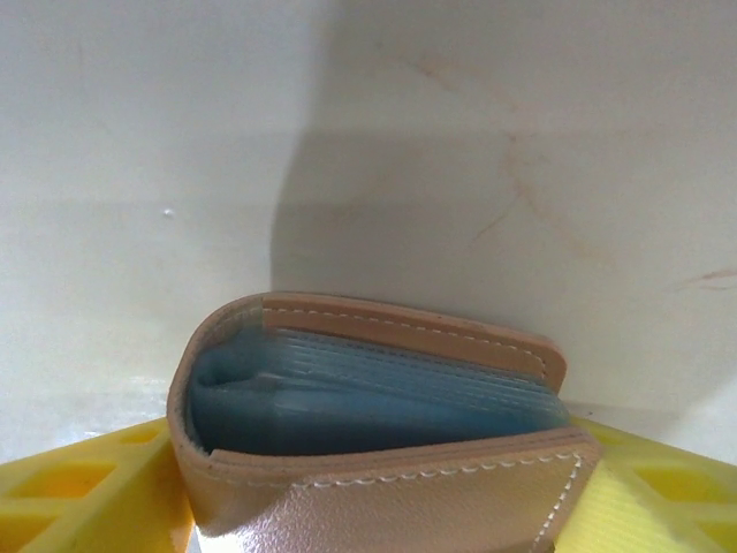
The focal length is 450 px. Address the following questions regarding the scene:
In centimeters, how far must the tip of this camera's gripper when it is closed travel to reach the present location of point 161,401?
5.3

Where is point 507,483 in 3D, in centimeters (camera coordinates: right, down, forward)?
(2.1, 3.1, 6.8)

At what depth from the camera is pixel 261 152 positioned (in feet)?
0.250

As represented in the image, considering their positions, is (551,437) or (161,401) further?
(161,401)

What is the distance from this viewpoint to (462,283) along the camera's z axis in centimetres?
8.6

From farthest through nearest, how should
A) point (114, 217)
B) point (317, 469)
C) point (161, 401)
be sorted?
point (161, 401) > point (114, 217) > point (317, 469)

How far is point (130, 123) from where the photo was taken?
0.247 ft

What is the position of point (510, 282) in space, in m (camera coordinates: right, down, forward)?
(0.027, 0.001, 0.085)

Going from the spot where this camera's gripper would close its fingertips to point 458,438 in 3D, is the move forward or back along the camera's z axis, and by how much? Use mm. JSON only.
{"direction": "back", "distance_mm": 20}

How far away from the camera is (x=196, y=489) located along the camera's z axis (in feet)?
0.220

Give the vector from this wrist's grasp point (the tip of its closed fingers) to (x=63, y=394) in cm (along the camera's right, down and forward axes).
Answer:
(-7.5, -0.5, 1.6)

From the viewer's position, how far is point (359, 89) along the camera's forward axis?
0.229ft

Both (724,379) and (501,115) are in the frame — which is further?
(724,379)

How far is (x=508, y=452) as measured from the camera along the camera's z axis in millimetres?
66

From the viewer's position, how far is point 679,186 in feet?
0.241

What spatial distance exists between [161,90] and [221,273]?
3.4 cm

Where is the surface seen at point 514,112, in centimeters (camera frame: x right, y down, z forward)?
(2.3, -2.5, 7.0)

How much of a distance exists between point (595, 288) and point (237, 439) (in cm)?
6.9

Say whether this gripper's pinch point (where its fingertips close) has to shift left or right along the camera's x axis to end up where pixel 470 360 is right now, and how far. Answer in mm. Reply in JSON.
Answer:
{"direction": "right", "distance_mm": 18}

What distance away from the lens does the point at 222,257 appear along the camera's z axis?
0.087m

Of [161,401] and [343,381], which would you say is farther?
[161,401]

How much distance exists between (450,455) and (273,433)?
29mm

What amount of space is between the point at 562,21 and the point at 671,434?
9.1 centimetres

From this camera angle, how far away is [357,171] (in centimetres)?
7.6

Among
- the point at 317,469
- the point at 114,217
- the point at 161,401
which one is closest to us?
the point at 317,469

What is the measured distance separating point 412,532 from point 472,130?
0.064 meters
